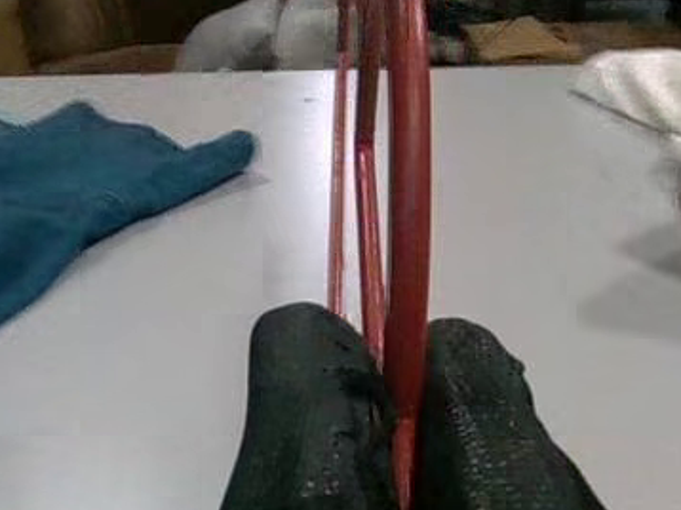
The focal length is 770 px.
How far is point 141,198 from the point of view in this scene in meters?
0.411

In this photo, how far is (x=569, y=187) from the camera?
448 mm

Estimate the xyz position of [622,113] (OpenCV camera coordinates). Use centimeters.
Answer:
(19.6, -9.8, 54.7)

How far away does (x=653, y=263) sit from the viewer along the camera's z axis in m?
0.370

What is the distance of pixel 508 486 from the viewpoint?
65mm

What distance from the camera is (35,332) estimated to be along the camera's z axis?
0.321m

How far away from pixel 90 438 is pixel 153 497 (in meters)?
0.038

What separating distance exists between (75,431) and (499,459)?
23.6 cm

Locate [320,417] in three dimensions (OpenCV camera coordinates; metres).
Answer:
(-0.002, 0.014, 0.066)

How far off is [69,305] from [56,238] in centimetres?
4.2

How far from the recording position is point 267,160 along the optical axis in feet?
1.591

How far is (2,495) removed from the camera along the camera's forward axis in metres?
0.246

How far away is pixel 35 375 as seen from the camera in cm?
29.7

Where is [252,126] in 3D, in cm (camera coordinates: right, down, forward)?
(-6.2, -8.9, 54.3)

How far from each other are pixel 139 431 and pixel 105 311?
0.080 meters

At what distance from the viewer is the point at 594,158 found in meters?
0.484

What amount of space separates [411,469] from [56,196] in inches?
14.55
